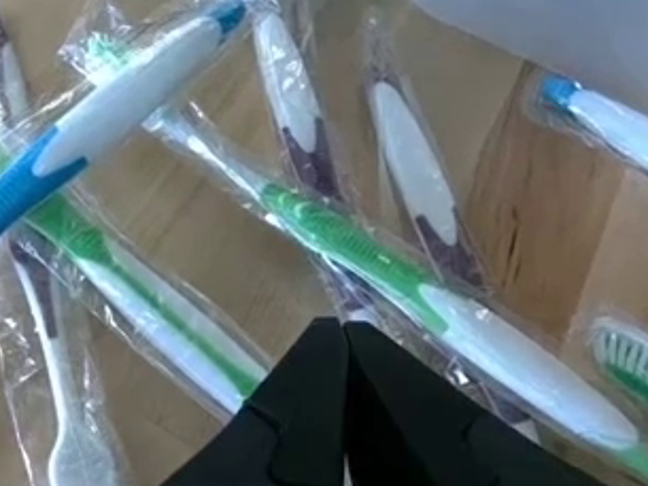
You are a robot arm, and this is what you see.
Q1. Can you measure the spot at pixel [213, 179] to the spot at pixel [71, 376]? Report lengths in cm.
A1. 7.2cm

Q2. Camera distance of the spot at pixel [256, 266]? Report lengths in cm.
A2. 18.7cm

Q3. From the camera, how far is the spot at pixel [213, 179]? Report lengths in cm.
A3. 19.8cm

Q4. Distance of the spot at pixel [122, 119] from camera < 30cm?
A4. yes

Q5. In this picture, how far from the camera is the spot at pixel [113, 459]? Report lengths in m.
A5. 0.150m

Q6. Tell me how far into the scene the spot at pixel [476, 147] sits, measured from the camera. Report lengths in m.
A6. 0.221m

